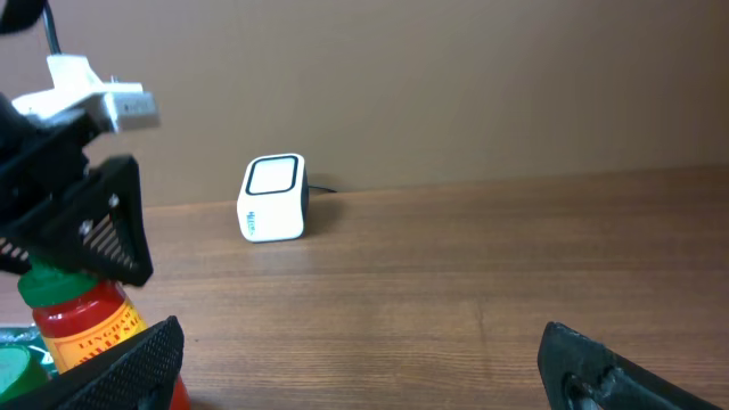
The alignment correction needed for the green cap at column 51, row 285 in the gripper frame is 168 millimeters to the left and 52 millimeters down.
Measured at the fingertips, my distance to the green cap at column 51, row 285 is 197 millimeters.
